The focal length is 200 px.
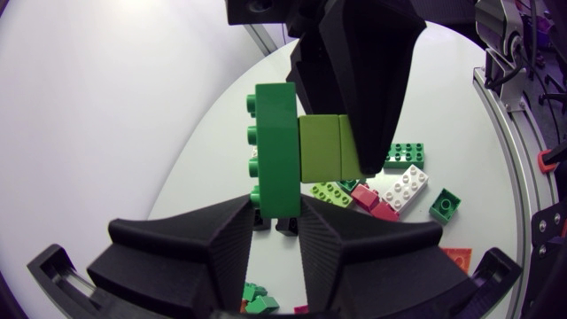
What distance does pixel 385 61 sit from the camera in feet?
0.26

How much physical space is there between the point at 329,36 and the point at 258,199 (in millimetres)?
89

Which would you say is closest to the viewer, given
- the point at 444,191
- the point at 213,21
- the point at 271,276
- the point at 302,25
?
the point at 302,25

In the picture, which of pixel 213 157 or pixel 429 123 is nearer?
pixel 429 123

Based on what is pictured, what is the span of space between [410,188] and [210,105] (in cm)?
82.1

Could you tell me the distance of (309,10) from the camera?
104mm

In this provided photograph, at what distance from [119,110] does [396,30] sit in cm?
72.7

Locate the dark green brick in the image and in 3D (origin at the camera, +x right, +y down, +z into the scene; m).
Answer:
[275, 141], at (0.001, -0.001, 0.100)

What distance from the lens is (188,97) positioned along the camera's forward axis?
75.6 cm

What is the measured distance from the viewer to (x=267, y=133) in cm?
10.1

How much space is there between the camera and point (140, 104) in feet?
1.92

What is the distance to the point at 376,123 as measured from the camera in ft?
0.27

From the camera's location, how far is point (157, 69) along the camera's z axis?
64.0 centimetres

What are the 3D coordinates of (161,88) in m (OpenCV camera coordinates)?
(-0.426, -0.212, 0.657)

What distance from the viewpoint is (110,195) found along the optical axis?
0.46 metres

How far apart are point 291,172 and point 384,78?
0.07 meters

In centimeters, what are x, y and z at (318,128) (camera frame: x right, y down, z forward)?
(2.3, -0.8, 10.0)

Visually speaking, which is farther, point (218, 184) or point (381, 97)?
point (218, 184)
